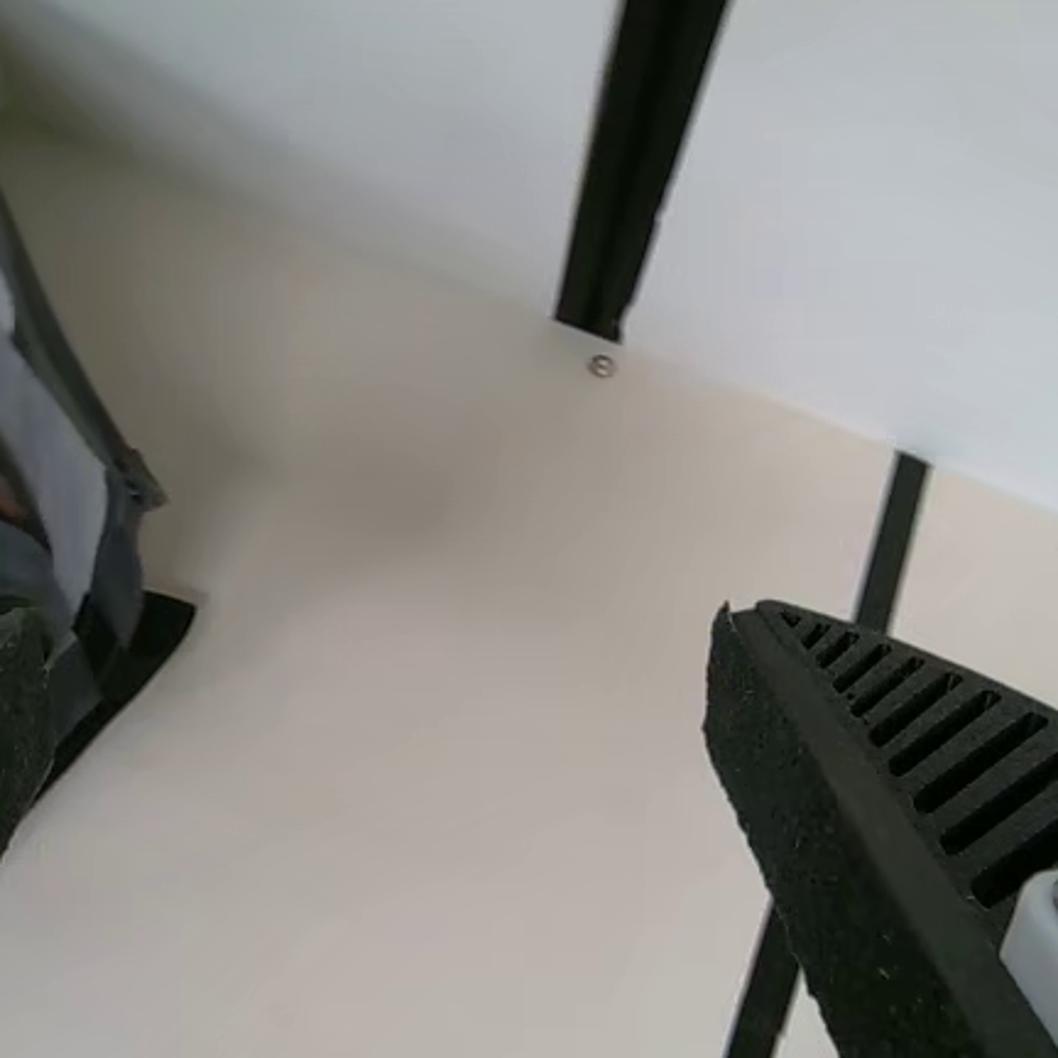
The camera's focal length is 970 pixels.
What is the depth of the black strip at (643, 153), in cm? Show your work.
Physical size ≈ 3.7 cm
Edge pixels: (593, 138), (675, 164)
Apparent size = √((675 − 593)² + (164 − 138)²) = 86 px
Distance = focal length × physical size / apparent size = 970 × 3.7 / 86 = 41.7 cm
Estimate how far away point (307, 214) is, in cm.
53.7
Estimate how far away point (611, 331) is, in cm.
51.5
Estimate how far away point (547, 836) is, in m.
0.405
